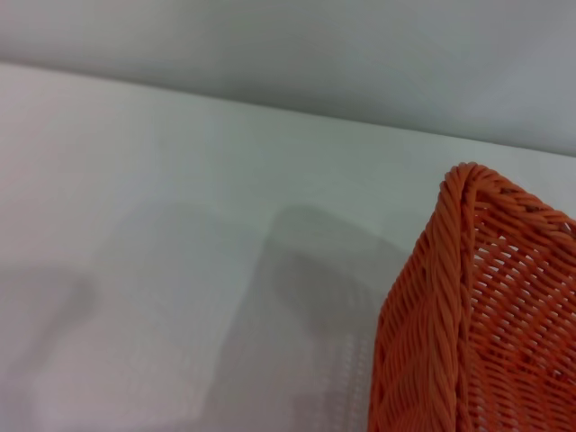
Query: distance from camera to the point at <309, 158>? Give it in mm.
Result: Its depth is about 393 mm.
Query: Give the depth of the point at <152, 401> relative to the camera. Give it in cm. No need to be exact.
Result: I'd estimate 26 cm.
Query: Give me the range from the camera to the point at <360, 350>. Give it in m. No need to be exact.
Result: Estimated at 0.32 m.
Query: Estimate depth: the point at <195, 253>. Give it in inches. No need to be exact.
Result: About 12 in from the camera.
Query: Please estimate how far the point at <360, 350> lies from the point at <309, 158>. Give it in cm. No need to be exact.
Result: They're about 14 cm apart.
